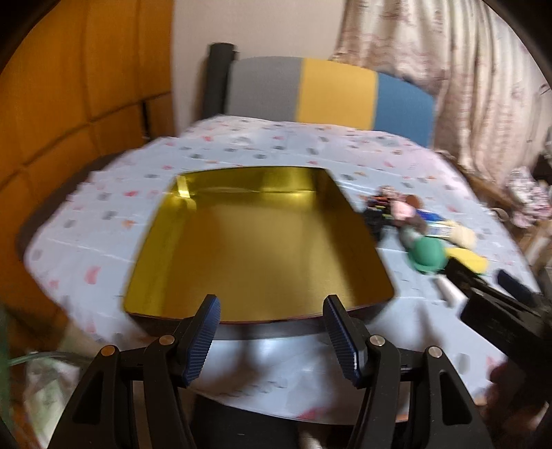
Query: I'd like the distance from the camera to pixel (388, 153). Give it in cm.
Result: Somewhere near 64.2 cm.
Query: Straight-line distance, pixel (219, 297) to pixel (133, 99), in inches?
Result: Roughly 47.5 in in a straight line.
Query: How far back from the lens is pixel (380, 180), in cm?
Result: Maybe 48.6 cm.
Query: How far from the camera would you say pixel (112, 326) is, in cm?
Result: Close to 19.0 cm.
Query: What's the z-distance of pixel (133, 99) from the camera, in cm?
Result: 77.3 cm or so.
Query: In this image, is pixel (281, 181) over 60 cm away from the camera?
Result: no
